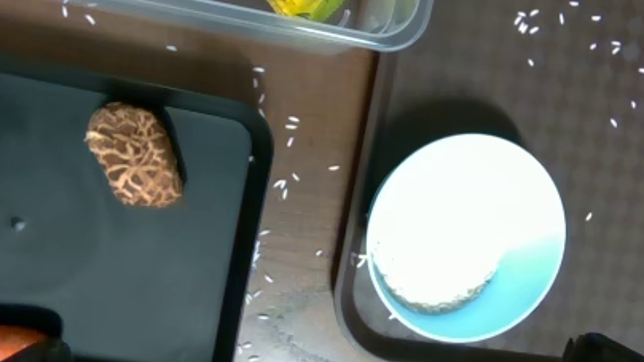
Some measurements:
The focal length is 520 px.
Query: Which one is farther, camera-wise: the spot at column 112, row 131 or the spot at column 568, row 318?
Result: The spot at column 568, row 318.
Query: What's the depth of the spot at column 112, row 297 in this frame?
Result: 0.308 meters.
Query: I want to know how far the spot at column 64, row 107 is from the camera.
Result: 0.293 meters.
